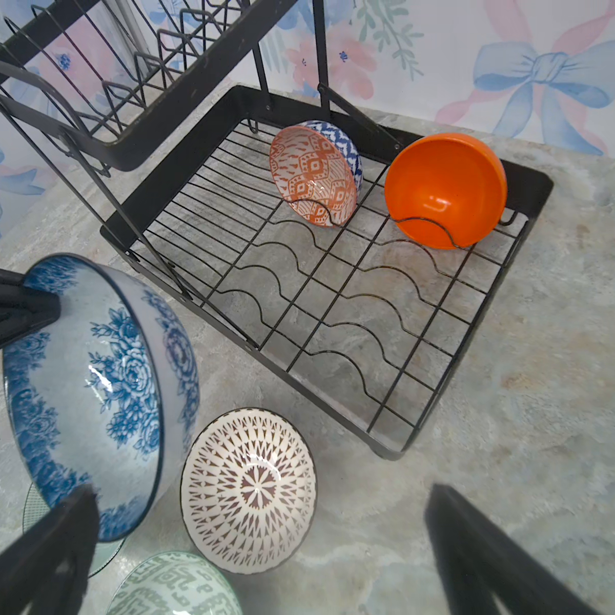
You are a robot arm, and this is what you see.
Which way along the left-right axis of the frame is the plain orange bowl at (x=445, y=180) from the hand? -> right
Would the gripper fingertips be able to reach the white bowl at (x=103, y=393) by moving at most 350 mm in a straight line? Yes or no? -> yes
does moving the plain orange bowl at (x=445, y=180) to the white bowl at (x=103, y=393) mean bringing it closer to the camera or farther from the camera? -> closer
